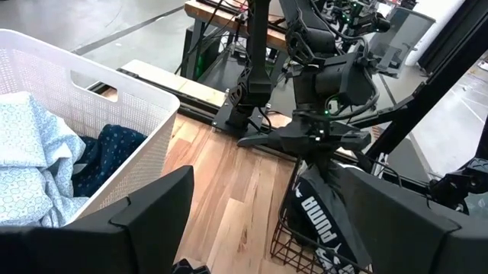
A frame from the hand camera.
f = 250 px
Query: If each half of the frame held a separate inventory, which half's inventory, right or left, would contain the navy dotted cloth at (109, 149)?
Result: left
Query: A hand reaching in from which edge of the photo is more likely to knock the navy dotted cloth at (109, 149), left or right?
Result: left
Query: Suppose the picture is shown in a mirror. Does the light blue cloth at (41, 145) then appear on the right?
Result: yes
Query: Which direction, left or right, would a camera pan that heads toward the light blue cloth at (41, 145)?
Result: left
